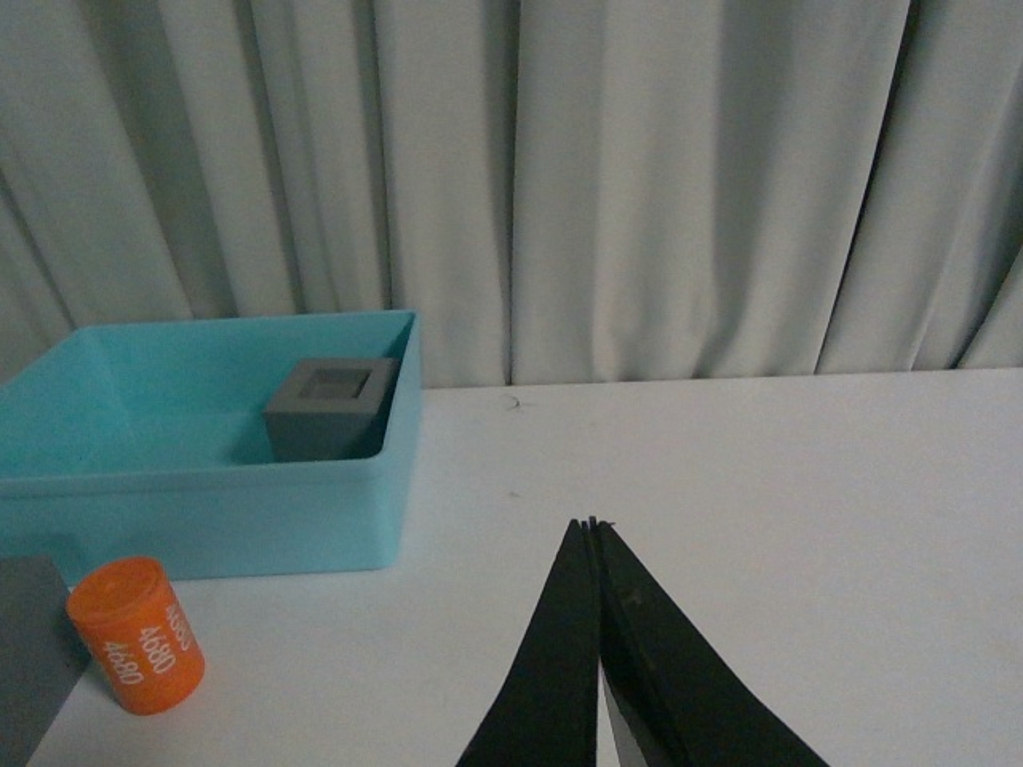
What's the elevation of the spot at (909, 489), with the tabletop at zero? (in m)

0.000

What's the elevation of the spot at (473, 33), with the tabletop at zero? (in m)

0.331

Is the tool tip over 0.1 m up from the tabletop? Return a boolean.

true

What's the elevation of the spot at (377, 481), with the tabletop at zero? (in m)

0.089

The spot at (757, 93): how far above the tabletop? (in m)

0.282

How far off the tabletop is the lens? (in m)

0.343

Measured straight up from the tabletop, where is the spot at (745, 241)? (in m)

0.156

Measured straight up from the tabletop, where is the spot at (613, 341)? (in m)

0.048

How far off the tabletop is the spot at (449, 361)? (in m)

0.032

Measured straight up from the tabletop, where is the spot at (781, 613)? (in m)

0.000

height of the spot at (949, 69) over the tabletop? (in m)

0.298

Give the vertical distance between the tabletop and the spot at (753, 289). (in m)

0.108

